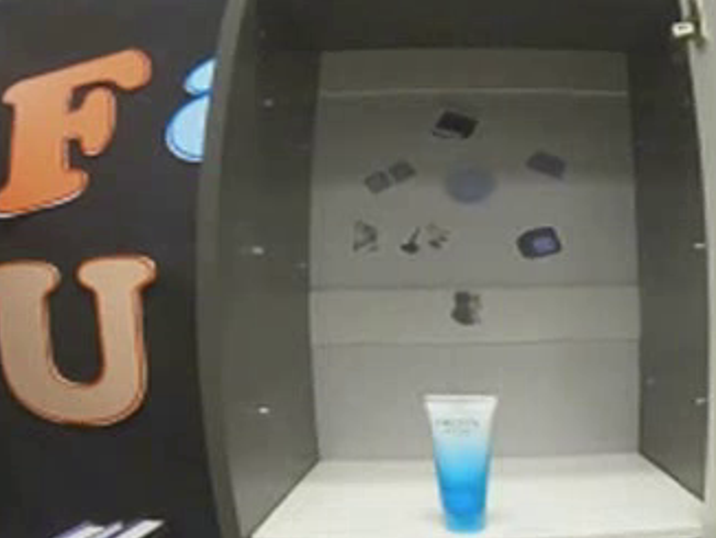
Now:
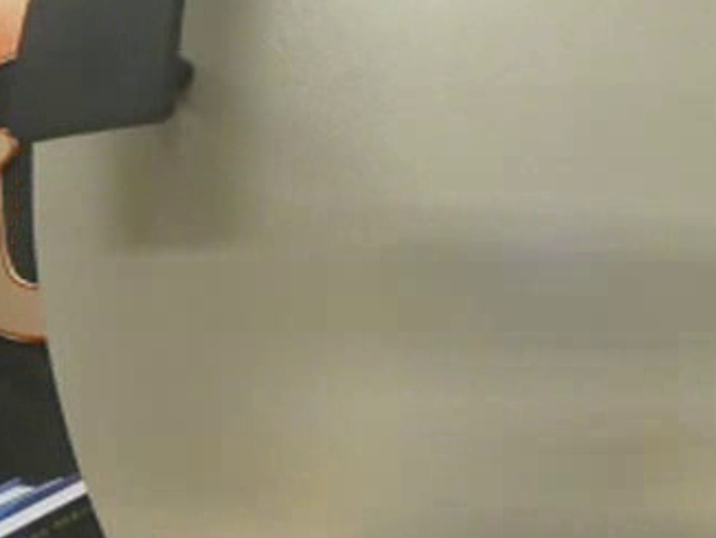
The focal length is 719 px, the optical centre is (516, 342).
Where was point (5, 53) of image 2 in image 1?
[50, 195]
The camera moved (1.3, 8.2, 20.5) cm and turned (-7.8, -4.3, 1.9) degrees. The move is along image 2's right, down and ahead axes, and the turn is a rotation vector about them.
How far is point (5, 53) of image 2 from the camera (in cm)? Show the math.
In image 1: (50, 195)
Lens distortion: too large to triangulate
Depth ~ 70.4 cm
